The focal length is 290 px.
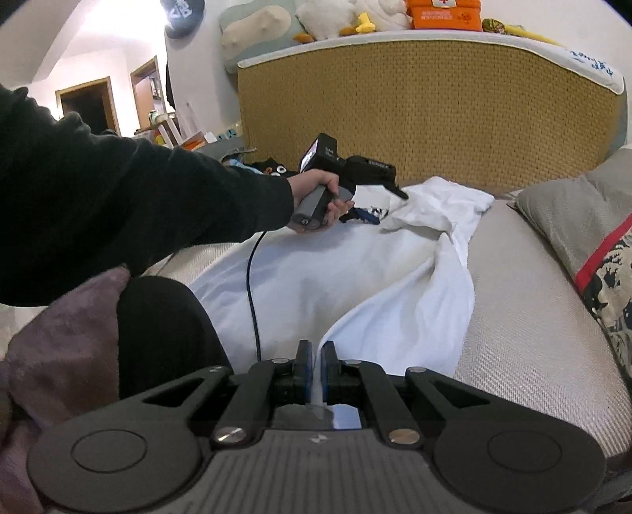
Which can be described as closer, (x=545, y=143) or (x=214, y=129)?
(x=545, y=143)

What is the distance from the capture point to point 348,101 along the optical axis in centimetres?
63.2

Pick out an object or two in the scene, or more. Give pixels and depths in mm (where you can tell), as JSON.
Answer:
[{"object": "grey pillow", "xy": [572, 213]}, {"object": "purple cushion", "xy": [59, 356]}, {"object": "white T-shirt", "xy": [348, 276], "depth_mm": 397}, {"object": "woven tan headboard", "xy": [427, 115], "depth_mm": 594}, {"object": "orange box", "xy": [446, 15]}]

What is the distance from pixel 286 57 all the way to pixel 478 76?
0.490 m

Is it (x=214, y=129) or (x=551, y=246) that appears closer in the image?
(x=551, y=246)

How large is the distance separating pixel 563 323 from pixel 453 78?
0.592 m

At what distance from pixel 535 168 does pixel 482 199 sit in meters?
0.237

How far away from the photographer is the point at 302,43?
59.1 centimetres

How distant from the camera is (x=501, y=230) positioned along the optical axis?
449 millimetres

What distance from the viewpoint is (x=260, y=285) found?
0.410m

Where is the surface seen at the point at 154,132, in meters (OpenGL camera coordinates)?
(-0.596, 0.527, -0.839)

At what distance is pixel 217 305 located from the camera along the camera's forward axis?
0.388 m

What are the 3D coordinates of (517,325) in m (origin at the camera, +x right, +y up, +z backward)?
(0.225, -0.053, -0.278)

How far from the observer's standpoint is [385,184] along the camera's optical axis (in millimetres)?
436

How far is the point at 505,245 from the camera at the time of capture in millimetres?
411

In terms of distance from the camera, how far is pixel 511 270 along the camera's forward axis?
359 millimetres

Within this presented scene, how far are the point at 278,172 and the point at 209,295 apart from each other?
0.404 m

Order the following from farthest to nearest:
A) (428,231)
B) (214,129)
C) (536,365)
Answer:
1. (214,129)
2. (428,231)
3. (536,365)
